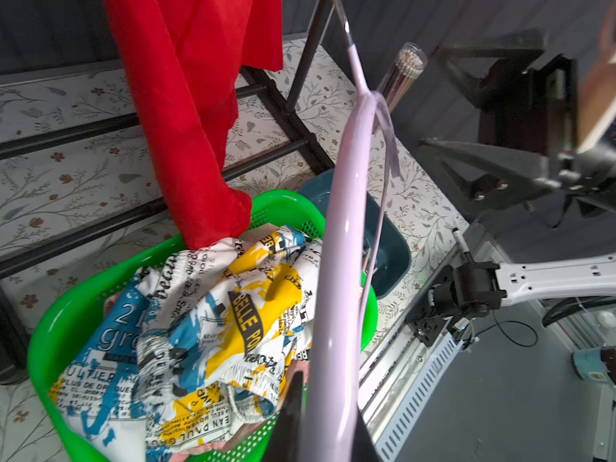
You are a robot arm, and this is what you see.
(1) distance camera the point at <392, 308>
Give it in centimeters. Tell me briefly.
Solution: Looking through the camera, the point at <392, 308> is about 54.0 cm away.
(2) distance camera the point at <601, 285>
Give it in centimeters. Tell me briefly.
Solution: Looking through the camera, the point at <601, 285> is about 38.5 cm away.
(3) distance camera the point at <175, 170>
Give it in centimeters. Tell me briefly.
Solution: Looking through the camera, the point at <175, 170> is about 21.1 cm away.
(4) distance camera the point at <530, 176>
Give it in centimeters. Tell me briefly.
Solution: Looking through the camera, the point at <530, 176> is about 16.8 cm away.
